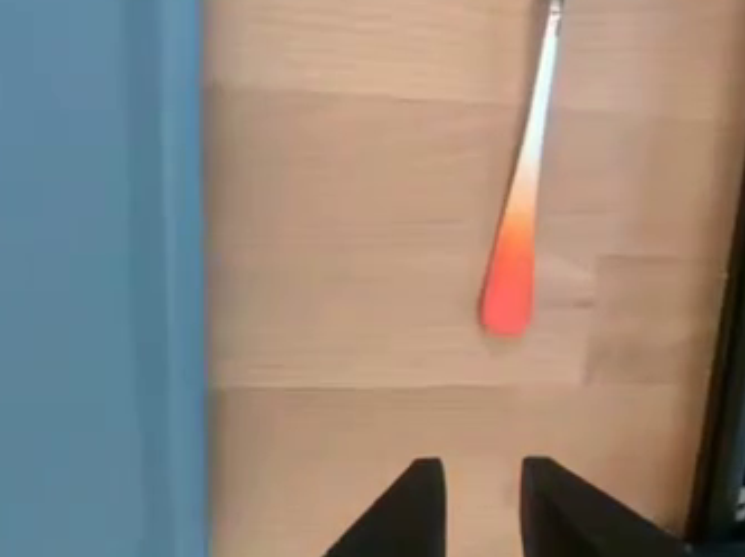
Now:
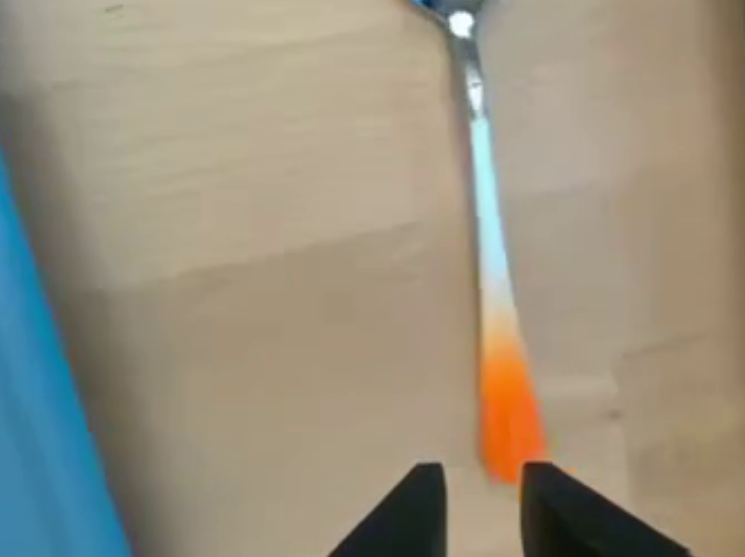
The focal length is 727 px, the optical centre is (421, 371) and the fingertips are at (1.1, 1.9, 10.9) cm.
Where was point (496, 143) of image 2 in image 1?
[558, 61]
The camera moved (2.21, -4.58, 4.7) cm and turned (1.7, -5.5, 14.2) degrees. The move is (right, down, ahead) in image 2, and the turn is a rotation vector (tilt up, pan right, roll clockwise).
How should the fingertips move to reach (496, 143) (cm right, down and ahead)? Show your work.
Match in image 1: (558, 61)
Lens distortion: small
Without the rotation = (558, 61) rotated by (-1.7, 5.5, -14.2) degrees = (550, 48)
Disparity in y = 48 - 143 = -95 px
Pixels from centre = 48 - 371 = -323 px
Depth = (focal length × move down - pixels from centre × move ahead) / disparity = (727 × (-4.58) - (-323) × 4.7) / (-95) = (-3329.66 - (-1518.1)) / (-95) = -1811.56 / (-95) = 19.1 cm
Right of the camera = (x - centre x) × depth / focal length = (496 - 421) × 19.1 / 727 = 2.0 cm
Down from the camera = (y - centre y) × depth / focal length = (143 - 371) × 19.1 / 727 = -6.0 cm
Offset = (right, down, depth) - fingertips = (2.0, -6.0, 19.1) - (1.1, 1.9, 10.9) = (0.9, -7.9, 8.2) cm
Between the fingers? no
